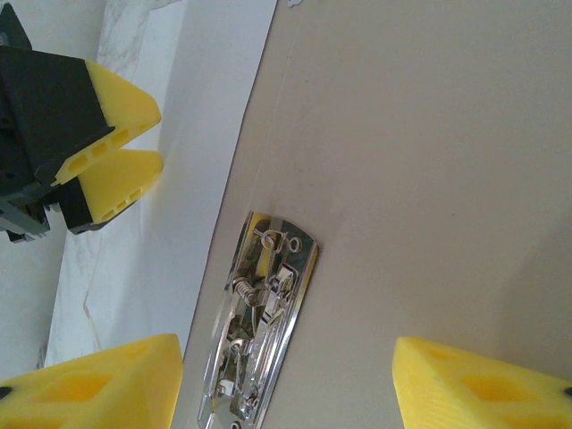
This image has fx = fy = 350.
So how far is the clip @ (x=259, y=331) from the sheet @ (x=206, y=116)? No need to be exact. Reply in plain English. I get 13 cm.
Pick the farther one: point (x=150, y=296) or the clip @ (x=259, y=331). Reply in plain English. Probably point (x=150, y=296).
What's the distance from my viewpoint to the sheet @ (x=206, y=116)? No need to be exact. Reply in plain English. I'd say 21 cm.
